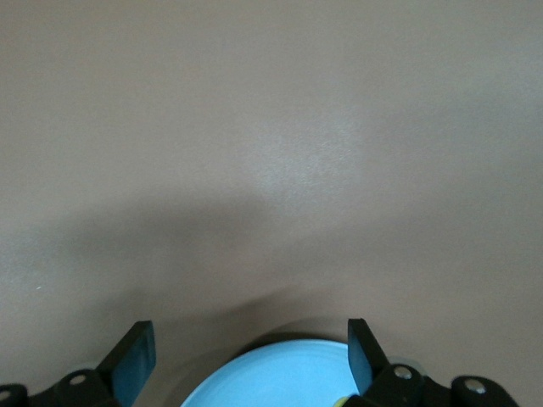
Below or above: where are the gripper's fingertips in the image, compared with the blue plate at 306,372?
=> The gripper's fingertips appear above the blue plate at 306,372 in the image.
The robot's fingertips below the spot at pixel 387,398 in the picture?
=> No.
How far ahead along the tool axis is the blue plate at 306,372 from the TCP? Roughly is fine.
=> 6 centimetres or so.
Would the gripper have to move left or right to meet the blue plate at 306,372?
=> I'm going with right.
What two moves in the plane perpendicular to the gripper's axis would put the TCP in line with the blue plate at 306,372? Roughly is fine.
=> Shift 4 centimetres to the right and 7 centimetres down.
